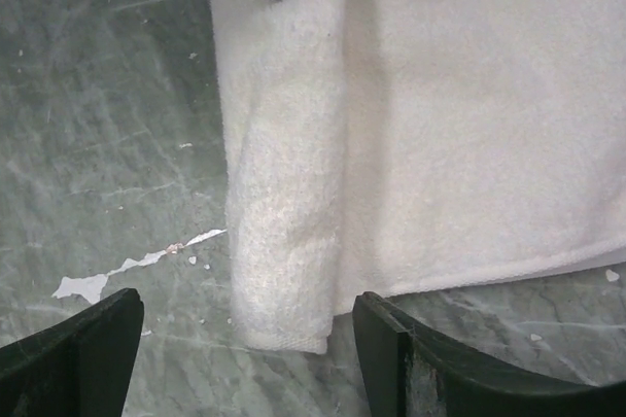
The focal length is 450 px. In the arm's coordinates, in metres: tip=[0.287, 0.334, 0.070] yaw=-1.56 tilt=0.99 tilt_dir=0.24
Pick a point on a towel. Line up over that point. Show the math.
Towel: pixel (457, 133)
Going straight down, the gripper lands at: (254, 300)
Error right in the picture ≈ 0.071 m
Error up in the picture ≈ 0.063 m
Picture right, in the arm's axes = (cos(yaw), sin(yaw)) = (cos(-1.56), sin(-1.56)) = (0.011, -1.000)
Picture up, in the arm's axes = (-sin(yaw), cos(yaw)) = (1.000, 0.011)
Move = error right · picture right + error up · picture up = 0.071 · (0.011, -1.000) + 0.063 · (1.000, 0.011) = (0.064, -0.070) m
Target = tip + move = (0.287, 0.334) + (0.064, -0.070) = (0.351, 0.264) m
Length of the move = √(0.064² + (-0.070)²) = 0.095 m
Lined up to begin with (within 0.02 m)? 0.095 ≥ 0.02, so no
